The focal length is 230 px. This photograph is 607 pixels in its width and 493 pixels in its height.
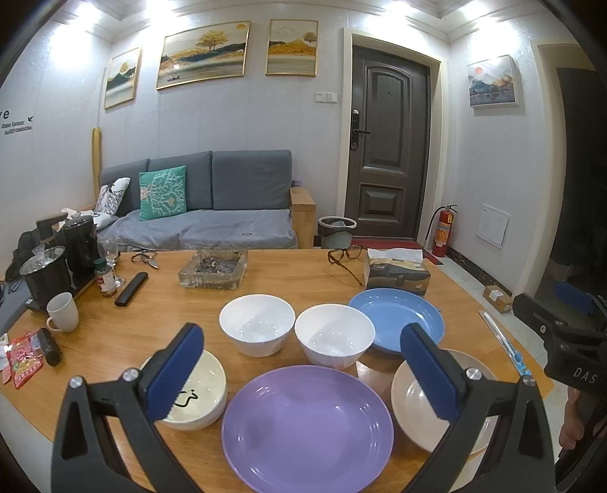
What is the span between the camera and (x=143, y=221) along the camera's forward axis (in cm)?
141.3

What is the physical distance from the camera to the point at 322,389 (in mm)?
281

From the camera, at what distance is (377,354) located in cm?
35.3

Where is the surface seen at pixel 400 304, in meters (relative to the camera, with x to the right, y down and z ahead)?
(0.215, 0.106, 0.471)

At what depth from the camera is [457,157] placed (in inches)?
66.31

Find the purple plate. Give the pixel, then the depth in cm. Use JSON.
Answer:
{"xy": [307, 426], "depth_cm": 23.2}

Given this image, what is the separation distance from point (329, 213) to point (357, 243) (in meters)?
0.42

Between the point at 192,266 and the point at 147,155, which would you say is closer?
the point at 192,266

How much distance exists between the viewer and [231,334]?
33.9 centimetres

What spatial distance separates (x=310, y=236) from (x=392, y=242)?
1336 mm

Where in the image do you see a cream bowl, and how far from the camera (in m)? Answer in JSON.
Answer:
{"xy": [197, 396], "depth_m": 0.249}

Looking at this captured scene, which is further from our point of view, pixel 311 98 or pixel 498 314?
pixel 311 98

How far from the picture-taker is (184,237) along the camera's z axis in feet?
3.72

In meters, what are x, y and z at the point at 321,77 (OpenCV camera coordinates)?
(0.148, -1.442, 1.462)

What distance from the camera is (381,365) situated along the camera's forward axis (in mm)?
332

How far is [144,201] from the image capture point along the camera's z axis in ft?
4.67

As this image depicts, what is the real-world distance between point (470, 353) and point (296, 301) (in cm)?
38.5

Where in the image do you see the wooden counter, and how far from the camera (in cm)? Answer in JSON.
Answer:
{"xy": [151, 314], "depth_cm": 40.5}

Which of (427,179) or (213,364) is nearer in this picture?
(213,364)

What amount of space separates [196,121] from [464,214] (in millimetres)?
2447
